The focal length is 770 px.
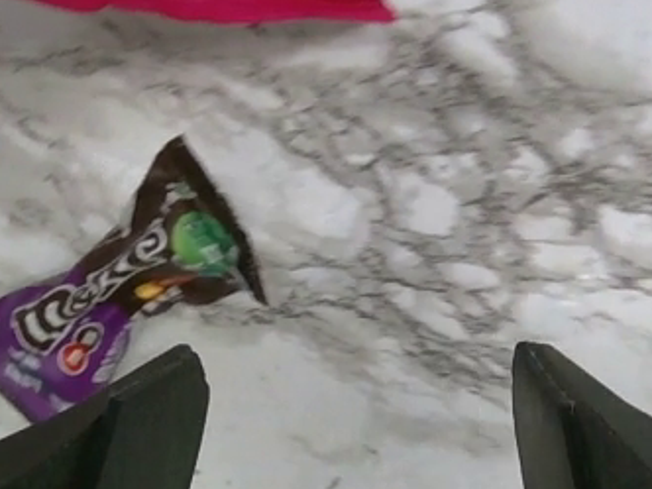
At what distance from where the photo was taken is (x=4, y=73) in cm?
30.4

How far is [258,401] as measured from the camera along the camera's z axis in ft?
1.00

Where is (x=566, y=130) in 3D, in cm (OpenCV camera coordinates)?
(10.2, -4.8, 31.8)

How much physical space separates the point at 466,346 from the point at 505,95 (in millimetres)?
106

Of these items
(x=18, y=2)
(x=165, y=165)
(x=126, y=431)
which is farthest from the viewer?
(x=18, y=2)

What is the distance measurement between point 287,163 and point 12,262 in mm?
111

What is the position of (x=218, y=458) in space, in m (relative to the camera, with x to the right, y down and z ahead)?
(-0.041, 0.084, 0.304)

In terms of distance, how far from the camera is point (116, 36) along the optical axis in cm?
30.8

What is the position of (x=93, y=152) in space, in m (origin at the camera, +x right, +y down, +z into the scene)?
(-0.089, -0.035, 0.305)

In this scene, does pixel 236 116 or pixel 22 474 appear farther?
pixel 236 116

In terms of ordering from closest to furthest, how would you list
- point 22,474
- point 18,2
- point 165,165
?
point 22,474
point 165,165
point 18,2

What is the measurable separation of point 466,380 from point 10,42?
0.22 m

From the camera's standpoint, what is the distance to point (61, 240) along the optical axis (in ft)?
1.00

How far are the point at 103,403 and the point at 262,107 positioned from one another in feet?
0.70

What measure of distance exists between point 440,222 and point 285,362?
8.4 centimetres

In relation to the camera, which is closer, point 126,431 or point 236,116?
point 126,431

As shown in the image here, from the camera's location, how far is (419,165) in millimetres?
313

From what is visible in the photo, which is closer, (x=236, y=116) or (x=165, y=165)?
(x=165, y=165)

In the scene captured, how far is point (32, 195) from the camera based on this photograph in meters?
0.30

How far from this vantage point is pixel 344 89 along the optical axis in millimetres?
313

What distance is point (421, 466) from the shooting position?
309 mm

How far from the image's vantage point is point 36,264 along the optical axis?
30.3 cm

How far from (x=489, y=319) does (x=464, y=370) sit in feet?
0.08
